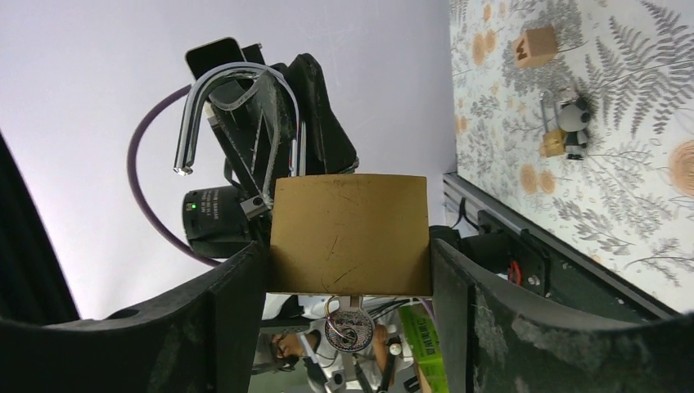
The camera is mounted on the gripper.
Is the gap between the camera and the point at (24, 171) smaller than 40 cm? Return a boolean.
False
what is distance of the wooden cube located at (540, 47) to the camera
The camera is 35.8 cm from the wooden cube located at (540, 47).
Can you measure the point at (657, 223) to the key located at (349, 327)?
Best guess: 28.6 cm.
